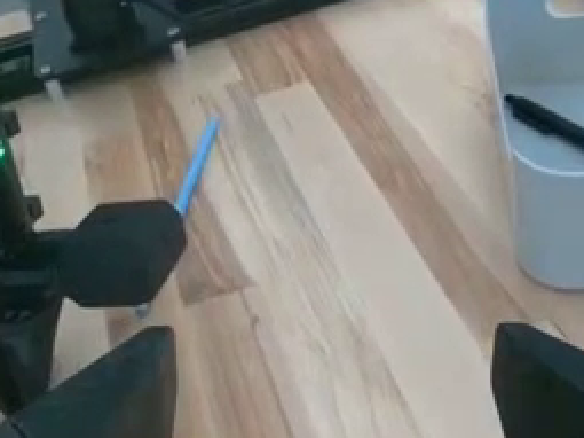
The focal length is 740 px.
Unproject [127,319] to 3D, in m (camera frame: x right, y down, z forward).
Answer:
(-0.091, 0.055, 0.403)

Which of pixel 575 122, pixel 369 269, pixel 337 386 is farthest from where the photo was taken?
pixel 575 122

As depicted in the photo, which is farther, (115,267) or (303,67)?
(303,67)

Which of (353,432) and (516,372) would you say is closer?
(516,372)

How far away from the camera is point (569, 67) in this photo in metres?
0.48

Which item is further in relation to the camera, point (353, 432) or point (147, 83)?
point (147, 83)

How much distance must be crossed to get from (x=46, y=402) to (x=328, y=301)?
1.036ft

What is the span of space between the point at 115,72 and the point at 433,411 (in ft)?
1.31

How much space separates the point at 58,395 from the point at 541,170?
10.97 inches

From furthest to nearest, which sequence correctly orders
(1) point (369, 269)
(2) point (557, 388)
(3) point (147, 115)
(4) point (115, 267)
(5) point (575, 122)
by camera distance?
1. (3) point (147, 115)
2. (5) point (575, 122)
3. (1) point (369, 269)
4. (4) point (115, 267)
5. (2) point (557, 388)

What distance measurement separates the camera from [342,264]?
16.09 inches

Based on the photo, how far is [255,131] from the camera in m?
0.51

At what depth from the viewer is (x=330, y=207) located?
17.53 inches

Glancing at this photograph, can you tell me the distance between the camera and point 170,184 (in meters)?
0.48

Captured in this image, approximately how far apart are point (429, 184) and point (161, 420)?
36.9 cm

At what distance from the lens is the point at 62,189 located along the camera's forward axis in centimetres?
50.1

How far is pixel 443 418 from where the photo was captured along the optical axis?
0.33 m

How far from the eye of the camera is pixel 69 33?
0.61 metres

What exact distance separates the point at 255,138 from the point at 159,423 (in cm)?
42.1

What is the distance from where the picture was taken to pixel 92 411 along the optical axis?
7.5cm

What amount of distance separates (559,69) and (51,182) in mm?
344

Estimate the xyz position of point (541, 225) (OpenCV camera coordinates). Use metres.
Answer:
(0.114, 0.003, 0.346)

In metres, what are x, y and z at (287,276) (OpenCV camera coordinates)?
(-0.003, 0.032, 0.409)
